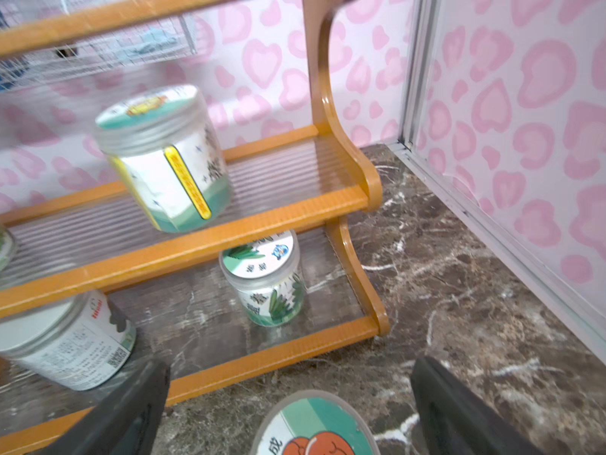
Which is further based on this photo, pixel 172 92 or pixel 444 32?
pixel 444 32

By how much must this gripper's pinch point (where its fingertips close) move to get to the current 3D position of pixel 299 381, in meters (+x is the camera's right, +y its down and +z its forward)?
(0.001, 0.103, 0.178)

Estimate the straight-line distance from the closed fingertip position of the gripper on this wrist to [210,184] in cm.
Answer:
15.7

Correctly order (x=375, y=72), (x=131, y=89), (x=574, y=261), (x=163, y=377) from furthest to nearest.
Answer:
(x=375, y=72) → (x=131, y=89) → (x=574, y=261) → (x=163, y=377)

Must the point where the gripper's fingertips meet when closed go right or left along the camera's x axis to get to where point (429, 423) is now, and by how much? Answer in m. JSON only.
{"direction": "right", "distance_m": 0.046}

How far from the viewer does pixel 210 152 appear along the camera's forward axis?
0.202 meters

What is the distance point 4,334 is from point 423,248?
471 millimetres

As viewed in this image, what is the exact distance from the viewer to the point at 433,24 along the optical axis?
0.474 m

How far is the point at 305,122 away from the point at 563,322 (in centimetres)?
49.6

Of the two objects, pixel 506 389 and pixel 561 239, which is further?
pixel 561 239

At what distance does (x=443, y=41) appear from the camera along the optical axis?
1.567 ft

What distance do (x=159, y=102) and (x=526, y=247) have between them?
1.713 feet

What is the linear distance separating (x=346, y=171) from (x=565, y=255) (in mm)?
347

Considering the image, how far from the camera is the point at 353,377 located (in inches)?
10.63

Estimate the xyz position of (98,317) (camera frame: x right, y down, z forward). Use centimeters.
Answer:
(-21.7, 8.9, 25.4)

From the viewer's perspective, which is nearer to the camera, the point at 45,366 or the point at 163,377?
the point at 163,377

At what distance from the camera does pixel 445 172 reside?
21.93 inches

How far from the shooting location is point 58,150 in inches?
17.98

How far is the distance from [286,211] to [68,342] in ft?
0.790

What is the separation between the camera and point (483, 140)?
17.72 inches

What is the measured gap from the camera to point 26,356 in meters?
0.209

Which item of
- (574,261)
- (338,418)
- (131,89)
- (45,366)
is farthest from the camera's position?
(131,89)

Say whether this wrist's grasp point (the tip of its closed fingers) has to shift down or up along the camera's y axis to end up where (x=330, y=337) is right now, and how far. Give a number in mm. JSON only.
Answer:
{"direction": "down", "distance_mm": 59}

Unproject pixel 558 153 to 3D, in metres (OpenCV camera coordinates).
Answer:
(0.326, -0.088, 0.348)

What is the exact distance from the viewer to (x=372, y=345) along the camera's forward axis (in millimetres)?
291

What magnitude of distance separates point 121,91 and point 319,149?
403 millimetres

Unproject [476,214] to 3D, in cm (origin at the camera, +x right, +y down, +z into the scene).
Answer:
(28.4, -1.9, 44.0)
